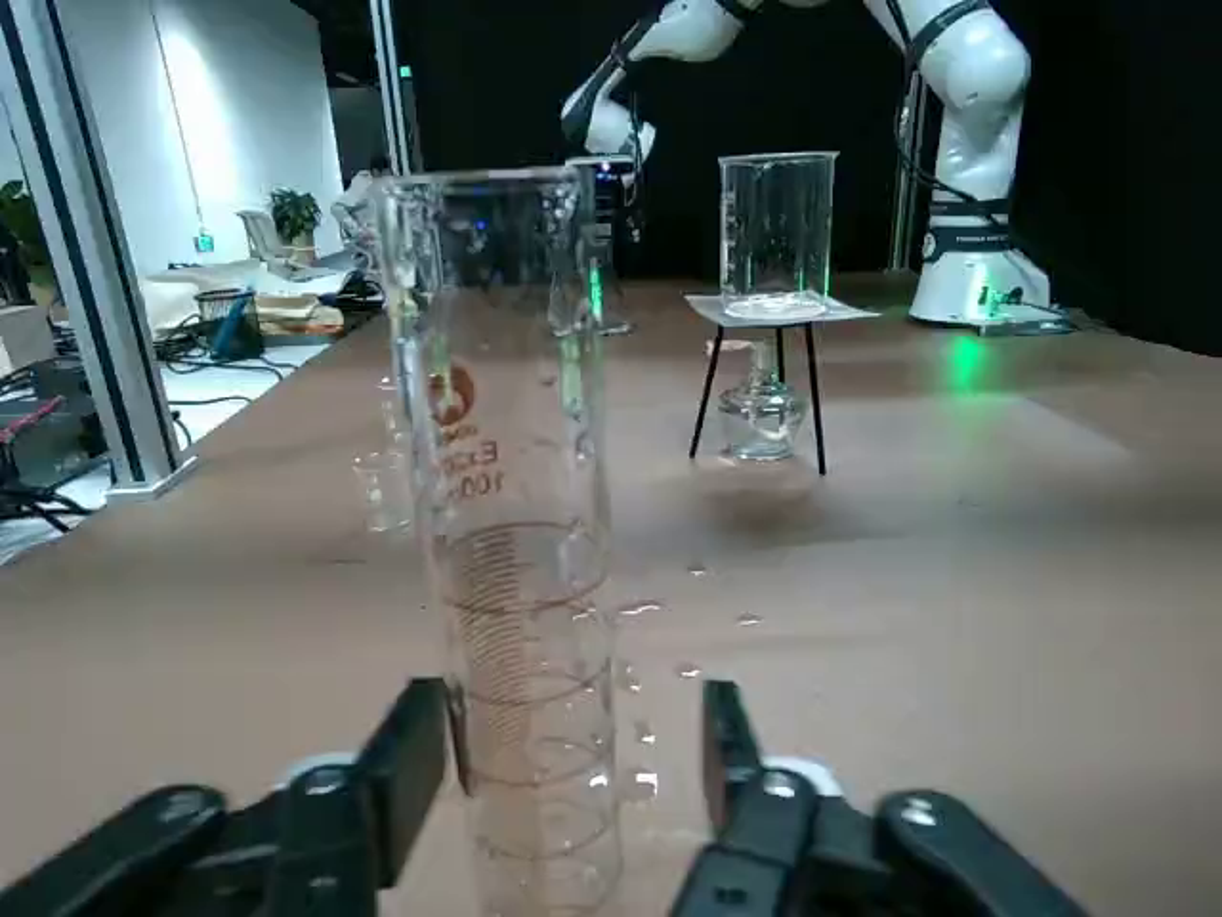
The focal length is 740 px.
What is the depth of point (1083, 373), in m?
0.862
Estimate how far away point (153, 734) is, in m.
0.348
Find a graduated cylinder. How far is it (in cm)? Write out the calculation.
Location: (499, 514)
Endpoints: (425, 551), (608, 536)
Size in the image = sqrt((608 - 425)**2 + (551 - 536)**2) = 184 px
True size ~ 3.1 cm
Depth = focal length * true size / size in the image = 740 * 3.1 / 184 = 12.5 cm
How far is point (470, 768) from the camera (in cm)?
13.7
